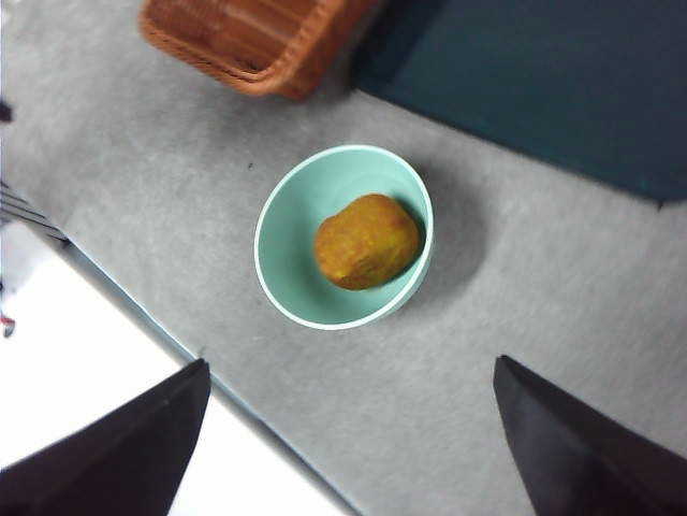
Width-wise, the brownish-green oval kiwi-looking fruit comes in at 6.7 cm.
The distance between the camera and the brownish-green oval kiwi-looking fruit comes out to 30.1 cm.
